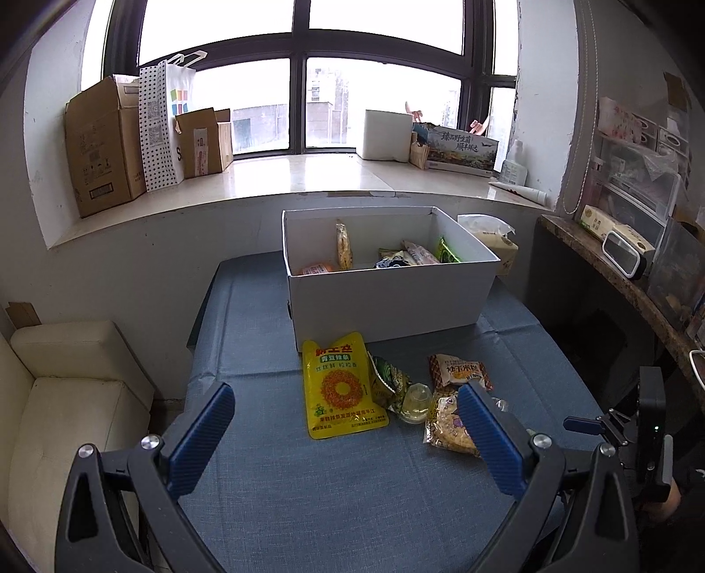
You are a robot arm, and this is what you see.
Distance of the spot at (196, 188) from the lens?
a) 270mm
b) 1119mm
c) 550mm
Answer: c)
depth of the spot at (217, 469)
a) 219mm
b) 507mm
c) 334mm
Answer: a)
What depth would a depth sensor at the camera report for the spot at (452, 172)?
a) 787mm
b) 1452mm
Answer: a)
how far away is the spot at (255, 303) from the camera in this shot
a) 424mm
b) 2016mm
c) 925mm
d) 194mm
Answer: a)
The spot at (116, 271) or the spot at (191, 335): which one is nearer the camera?
a) the spot at (191, 335)
b) the spot at (116, 271)
Answer: b)
What's the depth of the spot at (196, 474) in this frame?
a) 46mm
b) 68mm
Answer: b)
How far is the spot at (191, 335) away from the spot at (116, 271)?
a) 148mm
b) 266mm
c) 46mm
d) 83mm
Answer: b)
How far apart are the spot at (217, 469) and the spot at (196, 474) in real space, point to point?
a) 206mm
b) 372mm
Answer: a)
